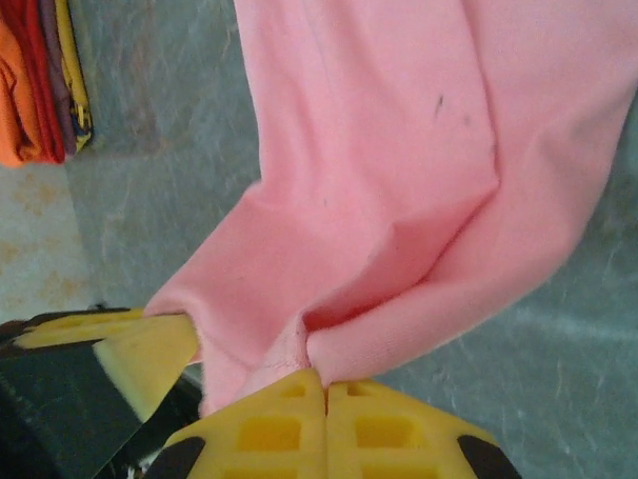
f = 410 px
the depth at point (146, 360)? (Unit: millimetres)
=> 159 mm.
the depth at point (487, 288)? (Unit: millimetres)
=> 129 mm.
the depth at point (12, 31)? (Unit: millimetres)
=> 384 mm.
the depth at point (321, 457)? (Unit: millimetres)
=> 59 mm.
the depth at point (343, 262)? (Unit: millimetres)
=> 178 mm.
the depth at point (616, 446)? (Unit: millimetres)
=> 132 mm.
